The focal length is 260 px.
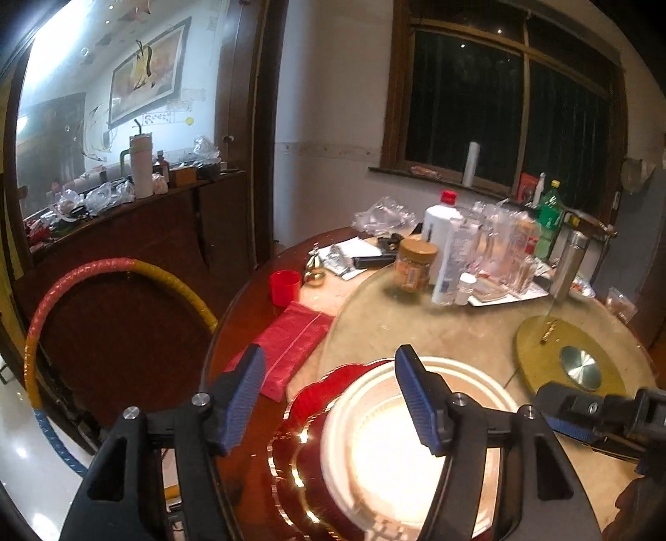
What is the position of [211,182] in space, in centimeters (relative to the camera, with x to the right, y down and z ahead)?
(-57.2, -47.5, 107.6)

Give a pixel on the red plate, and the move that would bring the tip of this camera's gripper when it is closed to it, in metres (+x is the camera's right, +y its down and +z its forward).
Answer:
[304, 420], offset (-0.020, 0.078, 0.055)

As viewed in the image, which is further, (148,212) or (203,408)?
(148,212)

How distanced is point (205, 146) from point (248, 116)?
1.120 feet

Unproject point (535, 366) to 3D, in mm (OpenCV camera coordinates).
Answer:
(334, 138, 300)

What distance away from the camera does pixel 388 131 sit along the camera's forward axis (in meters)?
1.37

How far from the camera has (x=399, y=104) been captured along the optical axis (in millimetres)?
1282

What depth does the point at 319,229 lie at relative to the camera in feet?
6.12

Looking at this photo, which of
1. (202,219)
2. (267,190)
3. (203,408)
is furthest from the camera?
(267,190)

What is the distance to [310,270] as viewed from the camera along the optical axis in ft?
1.61

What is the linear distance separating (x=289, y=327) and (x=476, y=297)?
0.36m

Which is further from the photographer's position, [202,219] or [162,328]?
[202,219]

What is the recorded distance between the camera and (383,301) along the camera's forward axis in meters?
0.47

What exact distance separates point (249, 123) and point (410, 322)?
1.34m

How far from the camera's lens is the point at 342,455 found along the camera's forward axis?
126 millimetres

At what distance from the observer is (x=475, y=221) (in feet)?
1.20

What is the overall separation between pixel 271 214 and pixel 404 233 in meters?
1.18

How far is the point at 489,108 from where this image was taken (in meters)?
1.14
